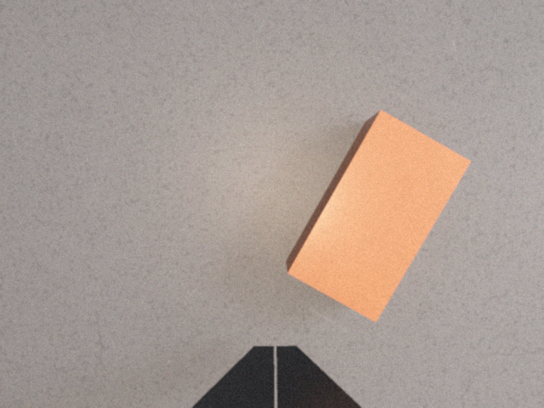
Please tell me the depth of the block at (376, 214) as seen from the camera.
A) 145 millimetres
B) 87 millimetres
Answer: B
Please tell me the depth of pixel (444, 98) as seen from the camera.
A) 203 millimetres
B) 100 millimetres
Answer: B
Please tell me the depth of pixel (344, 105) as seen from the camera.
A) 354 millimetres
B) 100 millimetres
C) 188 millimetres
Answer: B
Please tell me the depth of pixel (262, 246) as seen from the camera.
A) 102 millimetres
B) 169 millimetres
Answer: A
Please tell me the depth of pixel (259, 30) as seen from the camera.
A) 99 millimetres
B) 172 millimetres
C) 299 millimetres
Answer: A
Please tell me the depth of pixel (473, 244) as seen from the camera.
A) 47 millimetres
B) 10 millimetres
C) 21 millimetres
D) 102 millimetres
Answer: D
